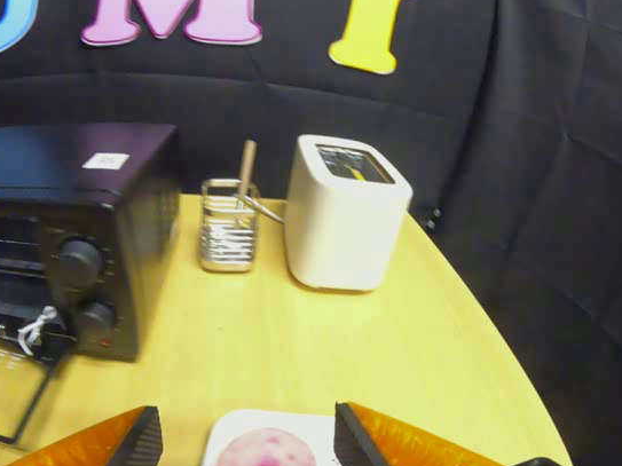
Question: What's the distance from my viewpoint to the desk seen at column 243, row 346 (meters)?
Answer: Somewhere near 0.372 m.

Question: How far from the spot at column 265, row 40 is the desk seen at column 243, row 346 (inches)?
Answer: That's roughly 26.6 in.

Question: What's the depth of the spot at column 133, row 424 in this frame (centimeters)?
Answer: It's about 10.9 cm away.

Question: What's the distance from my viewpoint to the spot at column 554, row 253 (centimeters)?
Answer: Estimated at 80.0 cm.

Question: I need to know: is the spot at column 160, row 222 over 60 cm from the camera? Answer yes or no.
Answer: no

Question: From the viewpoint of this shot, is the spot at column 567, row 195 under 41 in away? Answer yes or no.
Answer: yes

